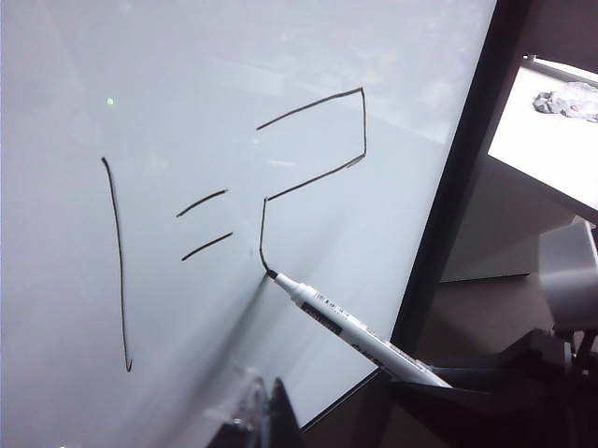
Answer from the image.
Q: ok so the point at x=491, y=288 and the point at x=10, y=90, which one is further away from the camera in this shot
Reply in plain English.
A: In terms of distance to the camera, between the point at x=491, y=288 and the point at x=10, y=90 the larger belongs to the point at x=491, y=288.
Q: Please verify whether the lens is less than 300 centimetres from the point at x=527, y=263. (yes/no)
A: Yes
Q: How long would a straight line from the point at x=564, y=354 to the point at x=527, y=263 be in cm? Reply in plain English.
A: The distance of the point at x=564, y=354 from the point at x=527, y=263 is about 158.8 centimetres.
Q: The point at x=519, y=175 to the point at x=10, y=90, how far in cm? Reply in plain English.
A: The point at x=519, y=175 and the point at x=10, y=90 sit about 83.0 centimetres from each other.
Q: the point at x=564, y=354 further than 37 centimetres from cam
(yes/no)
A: No
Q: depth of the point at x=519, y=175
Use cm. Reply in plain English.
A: The camera is separated from the point at x=519, y=175 by 80.2 centimetres.
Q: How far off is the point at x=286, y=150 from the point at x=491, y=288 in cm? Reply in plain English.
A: In the real scene, the point at x=491, y=288 and the point at x=286, y=150 are separated by 160.1 centimetres, point to point.
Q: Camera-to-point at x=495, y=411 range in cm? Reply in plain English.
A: In camera coordinates, the point at x=495, y=411 has a depth of 20.9 centimetres.
